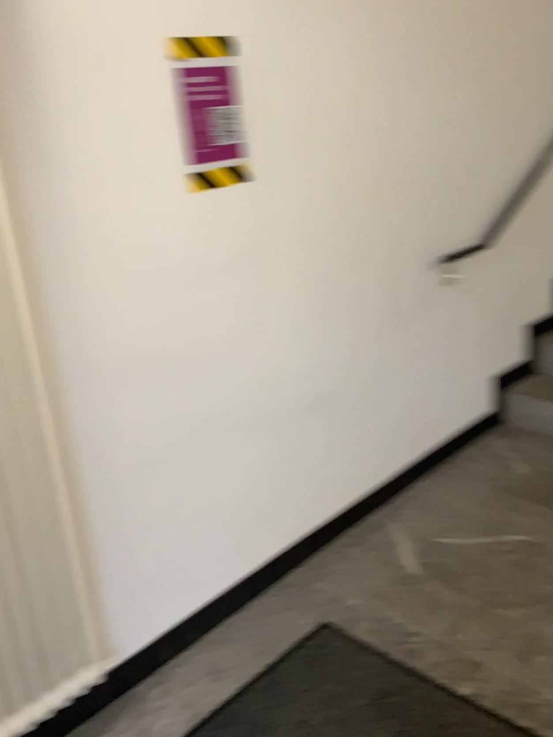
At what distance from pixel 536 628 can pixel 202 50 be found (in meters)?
1.79

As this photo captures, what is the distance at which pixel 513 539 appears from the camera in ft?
7.85

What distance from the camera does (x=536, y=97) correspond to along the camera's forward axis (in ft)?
9.81

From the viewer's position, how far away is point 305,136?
205cm

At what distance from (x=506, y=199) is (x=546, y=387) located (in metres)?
0.88

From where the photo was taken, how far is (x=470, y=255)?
2.80 meters

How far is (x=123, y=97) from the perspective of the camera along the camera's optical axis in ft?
5.27

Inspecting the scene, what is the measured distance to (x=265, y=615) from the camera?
2133 mm

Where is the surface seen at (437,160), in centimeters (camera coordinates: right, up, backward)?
(59, 76, -253)

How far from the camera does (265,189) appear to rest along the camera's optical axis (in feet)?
6.49

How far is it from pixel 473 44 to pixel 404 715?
2262 mm

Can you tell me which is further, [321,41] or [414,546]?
[414,546]

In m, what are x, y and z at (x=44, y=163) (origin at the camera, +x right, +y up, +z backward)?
(-0.50, 0.44, -1.50)

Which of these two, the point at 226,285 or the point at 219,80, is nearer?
the point at 219,80

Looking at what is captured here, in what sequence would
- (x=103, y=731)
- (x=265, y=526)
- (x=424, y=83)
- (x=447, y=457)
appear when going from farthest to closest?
1. (x=447, y=457)
2. (x=424, y=83)
3. (x=265, y=526)
4. (x=103, y=731)

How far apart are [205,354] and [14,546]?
27.3 inches

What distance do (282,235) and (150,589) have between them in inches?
41.9

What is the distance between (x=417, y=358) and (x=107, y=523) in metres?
1.37

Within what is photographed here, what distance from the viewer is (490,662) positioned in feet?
6.18

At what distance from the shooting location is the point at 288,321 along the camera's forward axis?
7.00 ft

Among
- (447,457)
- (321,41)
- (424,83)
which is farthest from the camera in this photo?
(447,457)

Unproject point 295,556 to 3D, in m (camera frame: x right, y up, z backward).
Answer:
(0.06, -0.62, -2.35)

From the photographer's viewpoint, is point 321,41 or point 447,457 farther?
point 447,457
